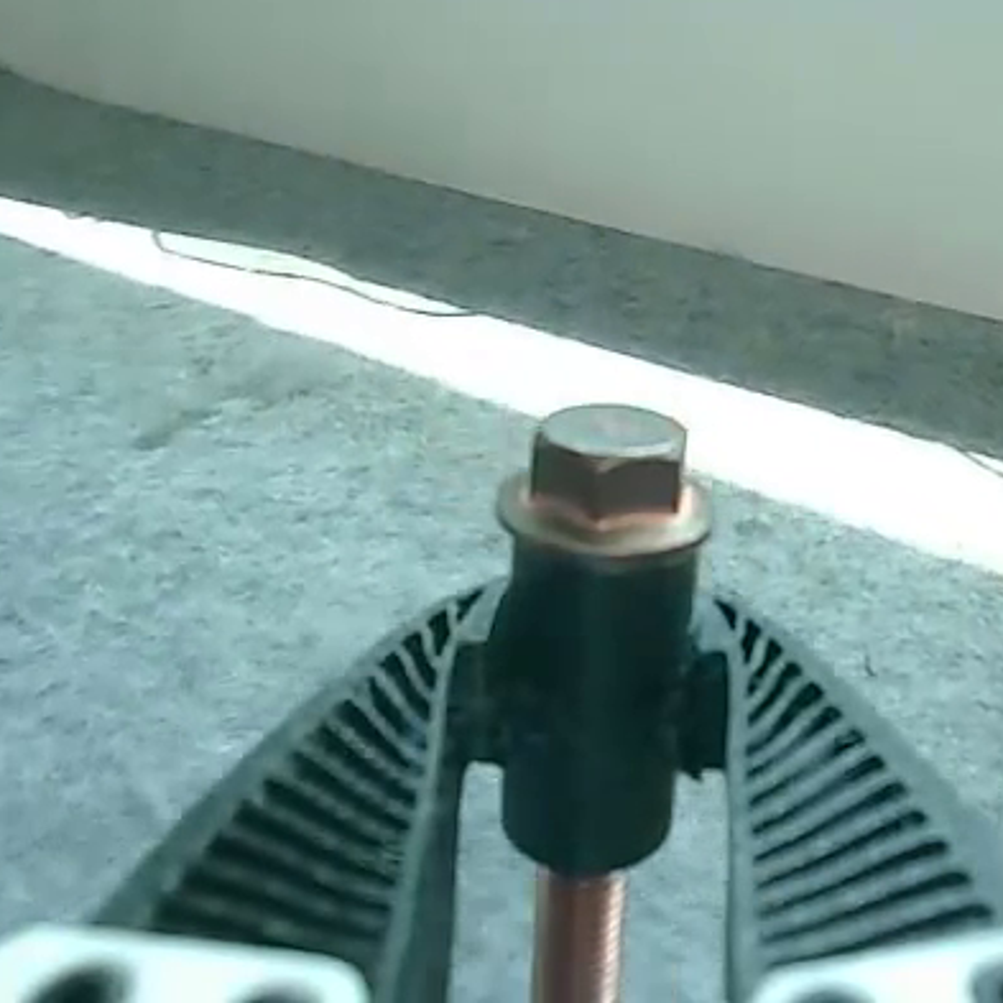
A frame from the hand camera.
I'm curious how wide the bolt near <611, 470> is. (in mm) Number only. 14
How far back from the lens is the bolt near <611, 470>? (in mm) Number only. 105
